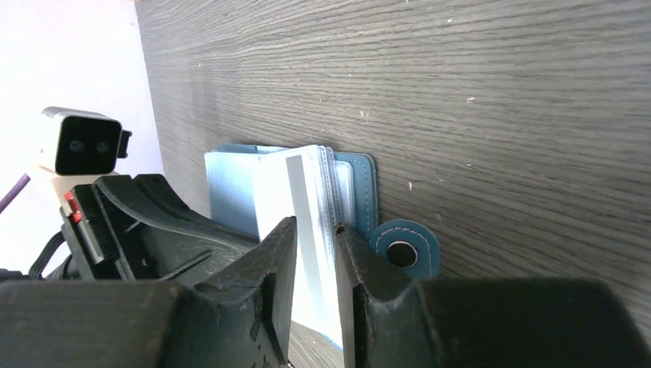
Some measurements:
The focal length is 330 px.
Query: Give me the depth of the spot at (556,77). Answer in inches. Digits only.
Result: 3
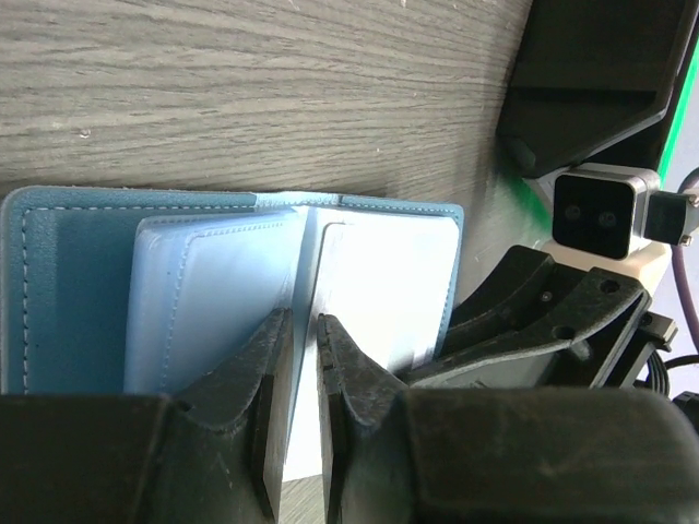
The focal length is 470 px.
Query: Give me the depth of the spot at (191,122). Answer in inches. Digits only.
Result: 4
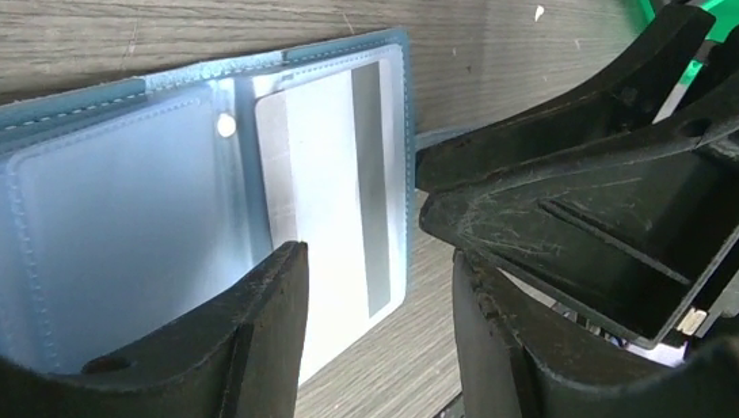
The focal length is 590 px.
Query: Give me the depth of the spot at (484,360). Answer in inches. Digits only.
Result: 4
